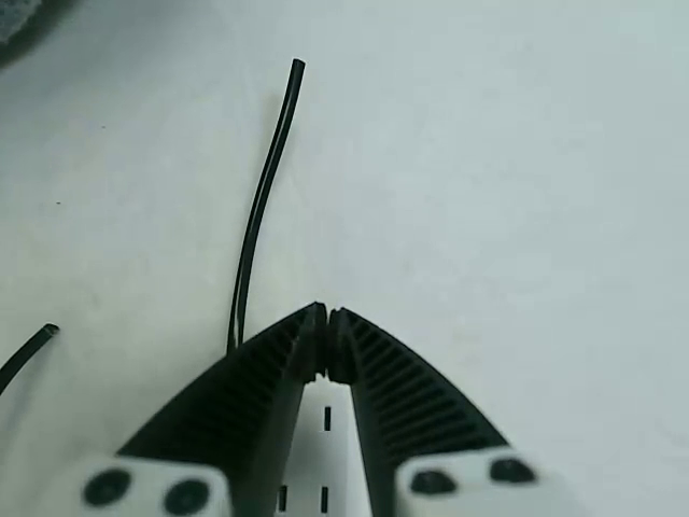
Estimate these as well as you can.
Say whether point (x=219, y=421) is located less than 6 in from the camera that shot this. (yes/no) Yes.
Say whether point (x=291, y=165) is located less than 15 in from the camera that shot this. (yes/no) Yes.
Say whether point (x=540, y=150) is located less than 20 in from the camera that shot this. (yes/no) Yes.
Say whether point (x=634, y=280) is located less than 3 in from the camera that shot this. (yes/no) No.
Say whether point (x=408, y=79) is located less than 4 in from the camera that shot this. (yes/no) No.
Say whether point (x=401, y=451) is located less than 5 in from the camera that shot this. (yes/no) Yes.
